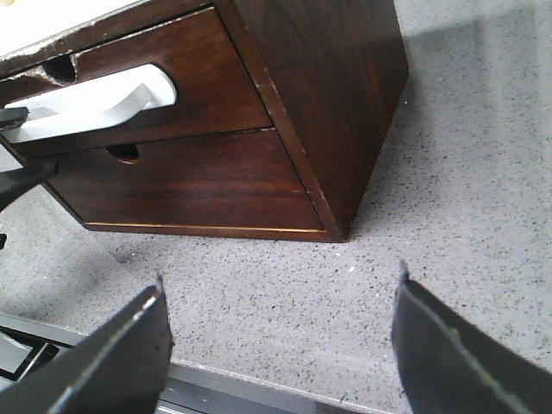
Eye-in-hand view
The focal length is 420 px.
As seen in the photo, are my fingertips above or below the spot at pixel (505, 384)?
Above
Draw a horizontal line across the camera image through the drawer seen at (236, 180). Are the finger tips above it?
No
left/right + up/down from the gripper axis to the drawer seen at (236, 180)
Left: 3.1 cm; down: 3.3 cm
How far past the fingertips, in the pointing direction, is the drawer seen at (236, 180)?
21.7 cm
